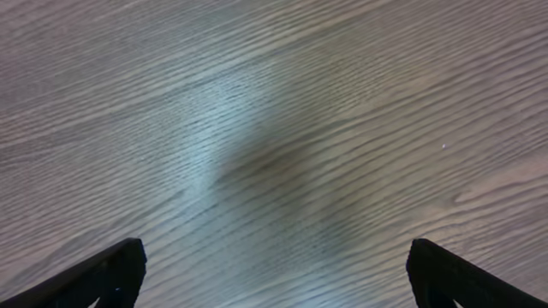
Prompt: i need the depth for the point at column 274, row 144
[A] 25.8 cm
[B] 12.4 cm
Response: A

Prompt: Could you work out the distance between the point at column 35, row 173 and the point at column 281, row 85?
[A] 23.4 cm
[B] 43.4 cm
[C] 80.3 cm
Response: A

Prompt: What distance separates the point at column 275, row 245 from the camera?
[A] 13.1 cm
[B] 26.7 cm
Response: B

